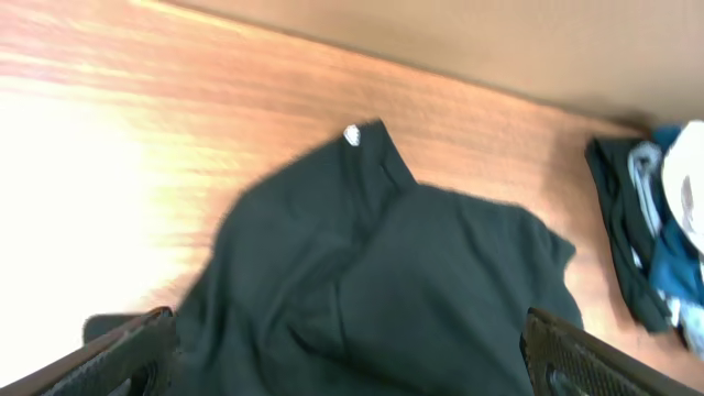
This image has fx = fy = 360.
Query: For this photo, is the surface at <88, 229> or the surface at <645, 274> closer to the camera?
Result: The surface at <88, 229>
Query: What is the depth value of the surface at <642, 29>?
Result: 378 millimeters
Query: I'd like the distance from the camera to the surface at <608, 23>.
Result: 370 millimeters
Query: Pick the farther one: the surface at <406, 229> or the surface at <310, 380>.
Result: The surface at <406, 229>
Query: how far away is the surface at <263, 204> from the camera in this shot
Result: 328 millimeters
